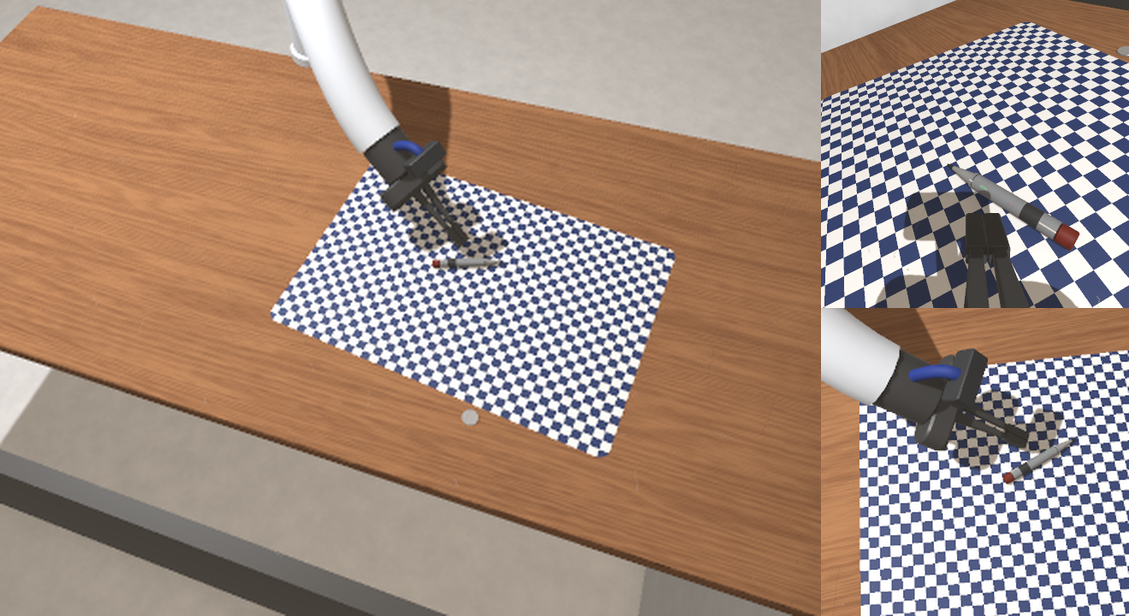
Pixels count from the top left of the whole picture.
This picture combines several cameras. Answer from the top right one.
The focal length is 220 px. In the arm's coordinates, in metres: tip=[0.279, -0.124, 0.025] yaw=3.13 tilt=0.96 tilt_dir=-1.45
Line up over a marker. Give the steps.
Marker: pixel (1020, 209)
Where the gripper would land if lowered straight down: (986, 233)
Offset right in the picture: about 0.025 m
Offset up in the picture: about 0.009 m
Picture right, in the arm's axes = (cos(yaw), sin(yaw)) = (cos(3.13), sin(3.13)) = (-1.000, 0.012)
Picture up, in the arm's axes = (-sin(yaw), cos(yaw)) = (-0.012, -1.000)
Move = offset right * picture right + offset up * picture up = 0.025 * (-1.000, 0.012) + 0.009 * (-0.012, -1.000) = (-0.025, -0.009) m
Goal = tip + move = (0.279, -0.124) + (-0.025, -0.009) = (0.254, -0.133) m
Length of the move = sqrt((-0.025)^2 + (-0.009)^2) = 0.027 m
Lined up before the move (within 0.02 m)? 0.027 >= 0.02, so no
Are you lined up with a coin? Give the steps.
Coin: pixel (1127, 50)
Where the gripper would land if lowered straight down: (986, 233)
Offset right in the picture: about 0.185 m
Offset up in the picture: about 0.209 m
Picture right, in the arm's axes = (cos(yaw), sin(yaw)) = (cos(3.13), sin(3.13)) = (-1.000, 0.012)
Picture up, in the arm's axes = (-sin(yaw), cos(yaw)) = (-0.012, -1.000)
Move = offset right * picture right + offset up * picture up = 0.185 * (-1.000, 0.012) + 0.209 * (-0.012, -1.000) = (-0.188, -0.207) m
Goal = tip + move = (0.279, -0.124) + (-0.188, -0.207) = (0.091, -0.331) m
Length of the move = sqrt((-0.188)^2 + (-0.207)^2) = 0.280 m
Lined up (within 0.02 m)? 0.280 >= 0.02, so no
